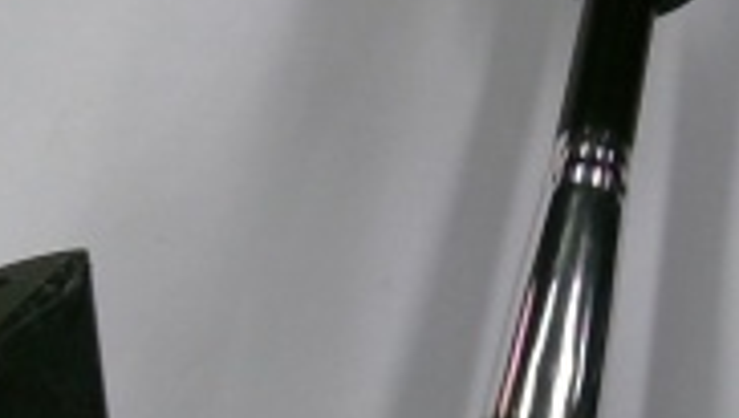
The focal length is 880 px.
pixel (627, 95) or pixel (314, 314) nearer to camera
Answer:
Pixel (627, 95).
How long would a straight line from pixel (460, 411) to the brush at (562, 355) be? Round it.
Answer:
7 centimetres.
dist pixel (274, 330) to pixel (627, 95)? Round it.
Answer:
9 centimetres.
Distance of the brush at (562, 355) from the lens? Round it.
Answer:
11 centimetres.
